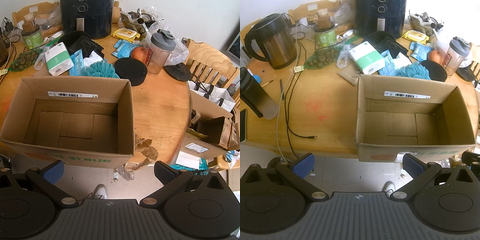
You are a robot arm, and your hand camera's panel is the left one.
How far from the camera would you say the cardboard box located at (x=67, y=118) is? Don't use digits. Forty-one centimetres
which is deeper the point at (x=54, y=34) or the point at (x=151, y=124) The point at (x=54, y=34)
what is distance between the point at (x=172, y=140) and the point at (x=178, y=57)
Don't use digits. Thirty-four centimetres
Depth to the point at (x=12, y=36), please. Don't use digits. Fifty-five centimetres
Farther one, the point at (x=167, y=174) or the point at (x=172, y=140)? The point at (x=172, y=140)
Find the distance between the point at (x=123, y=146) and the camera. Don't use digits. Twenty-eight centimetres
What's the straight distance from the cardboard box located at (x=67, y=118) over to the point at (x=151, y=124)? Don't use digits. Twenty-seven centimetres
